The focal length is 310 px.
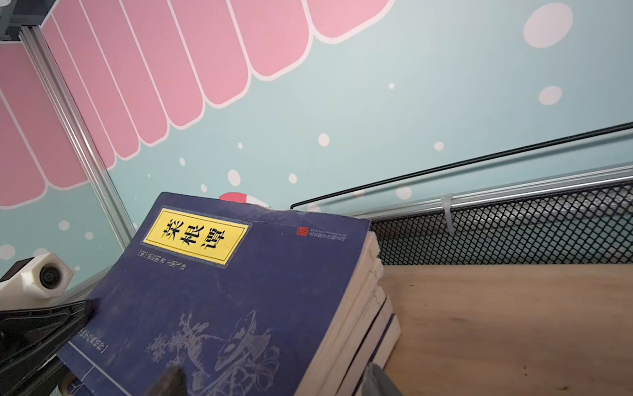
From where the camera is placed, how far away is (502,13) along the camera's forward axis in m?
0.306

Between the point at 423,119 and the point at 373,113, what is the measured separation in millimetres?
56

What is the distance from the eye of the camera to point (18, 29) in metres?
0.594

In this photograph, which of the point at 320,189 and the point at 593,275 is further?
the point at 320,189

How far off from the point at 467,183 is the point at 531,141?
0.063 m

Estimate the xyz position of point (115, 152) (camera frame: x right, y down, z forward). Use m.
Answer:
(-0.454, -0.098, 0.637)

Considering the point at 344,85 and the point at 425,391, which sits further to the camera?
the point at 344,85

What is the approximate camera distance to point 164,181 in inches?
23.63

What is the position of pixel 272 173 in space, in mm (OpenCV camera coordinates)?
(-72, -36, 477)

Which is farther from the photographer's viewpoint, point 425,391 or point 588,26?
point 588,26

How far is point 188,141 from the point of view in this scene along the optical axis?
53.5 cm

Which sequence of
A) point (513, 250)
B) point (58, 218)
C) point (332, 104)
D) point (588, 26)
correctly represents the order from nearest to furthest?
point (588, 26) < point (513, 250) < point (332, 104) < point (58, 218)

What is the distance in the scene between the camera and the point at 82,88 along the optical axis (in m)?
0.612

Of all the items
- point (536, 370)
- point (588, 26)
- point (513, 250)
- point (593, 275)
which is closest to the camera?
point (536, 370)

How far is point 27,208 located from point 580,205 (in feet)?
2.814

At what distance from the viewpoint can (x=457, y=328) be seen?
17.6 cm

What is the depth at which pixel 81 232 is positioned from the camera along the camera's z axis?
2.063 feet

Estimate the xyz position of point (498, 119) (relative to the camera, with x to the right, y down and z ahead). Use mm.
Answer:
(174, -71, 332)

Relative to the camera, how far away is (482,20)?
31.4 cm

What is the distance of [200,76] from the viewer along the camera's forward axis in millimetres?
478

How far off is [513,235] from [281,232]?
0.838 ft

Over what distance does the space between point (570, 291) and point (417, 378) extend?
9.3cm

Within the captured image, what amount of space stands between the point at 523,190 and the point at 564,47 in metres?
0.115
